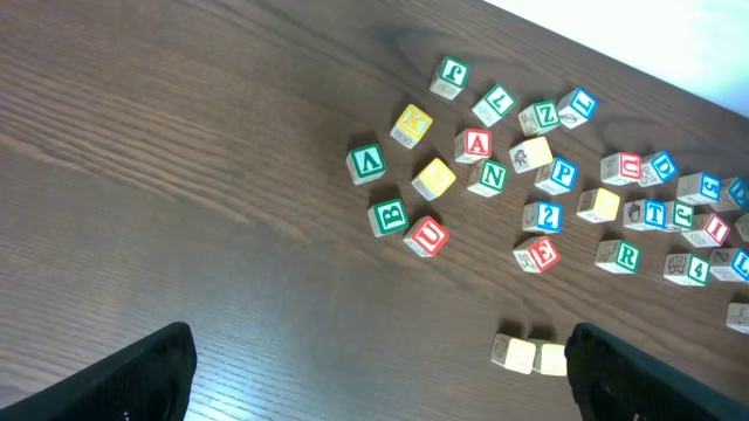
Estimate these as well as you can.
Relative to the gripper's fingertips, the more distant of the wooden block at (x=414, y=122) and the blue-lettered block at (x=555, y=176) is the blue-lettered block.
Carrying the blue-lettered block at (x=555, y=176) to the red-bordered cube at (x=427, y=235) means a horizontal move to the left in the frame.
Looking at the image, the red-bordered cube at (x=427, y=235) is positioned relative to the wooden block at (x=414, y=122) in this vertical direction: down.
